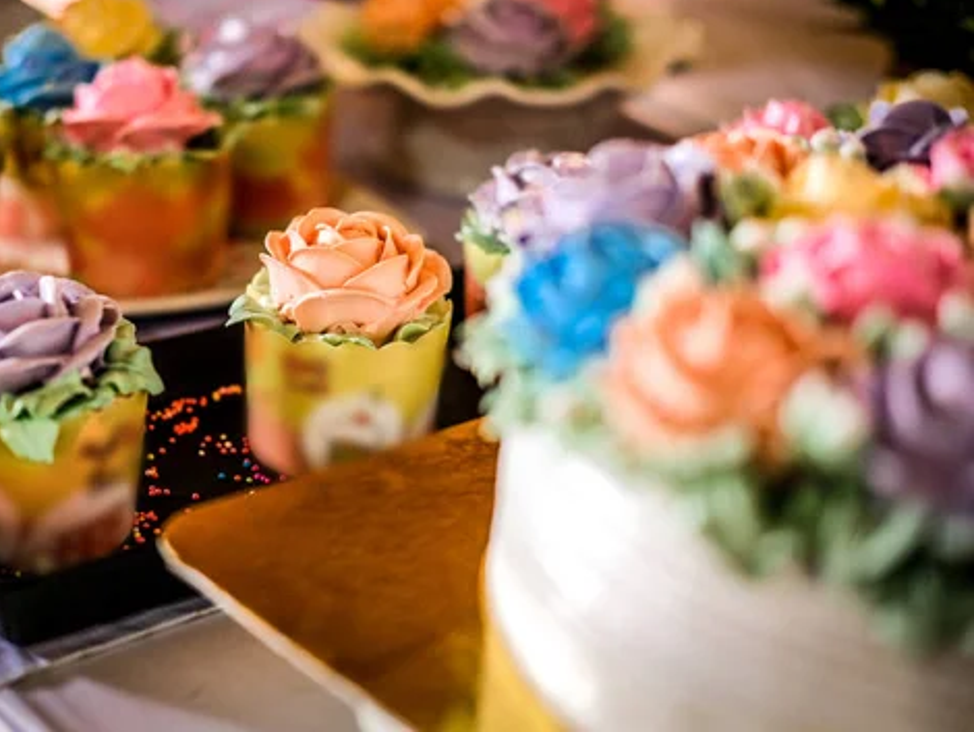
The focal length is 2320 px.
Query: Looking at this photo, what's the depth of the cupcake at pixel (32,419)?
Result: 63 cm
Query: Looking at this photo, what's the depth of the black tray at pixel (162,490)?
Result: 70 cm
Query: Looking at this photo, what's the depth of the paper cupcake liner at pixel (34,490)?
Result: 64 cm
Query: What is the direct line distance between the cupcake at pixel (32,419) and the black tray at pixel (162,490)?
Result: 8 cm
